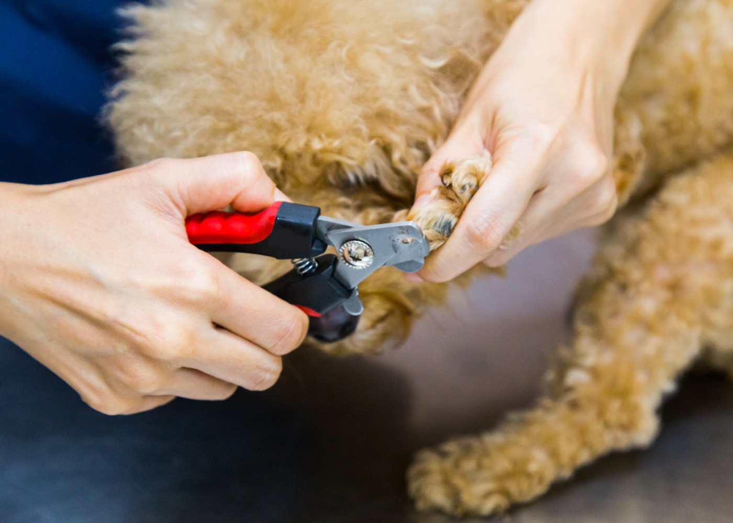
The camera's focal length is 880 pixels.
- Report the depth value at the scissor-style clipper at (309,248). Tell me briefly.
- Approximately 29.0 cm.
